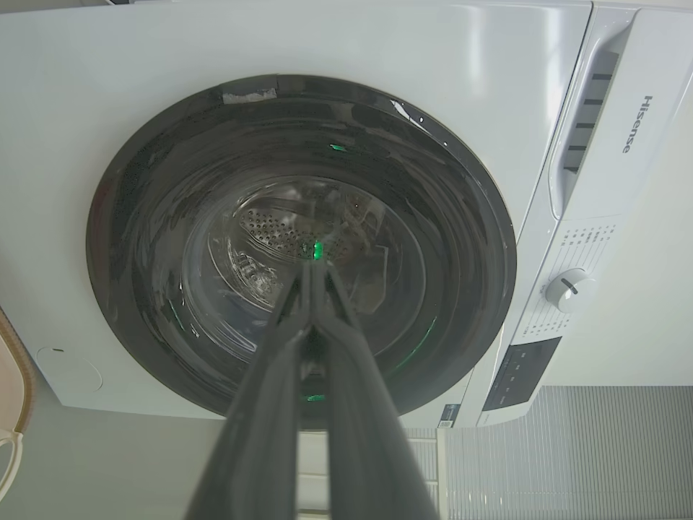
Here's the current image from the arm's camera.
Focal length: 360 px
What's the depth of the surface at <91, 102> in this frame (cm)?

33.5

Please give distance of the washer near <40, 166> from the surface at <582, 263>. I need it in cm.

67.3

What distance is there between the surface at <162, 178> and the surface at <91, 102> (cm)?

10.5

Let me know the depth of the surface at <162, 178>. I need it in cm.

35.3

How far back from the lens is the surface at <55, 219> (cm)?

40.9

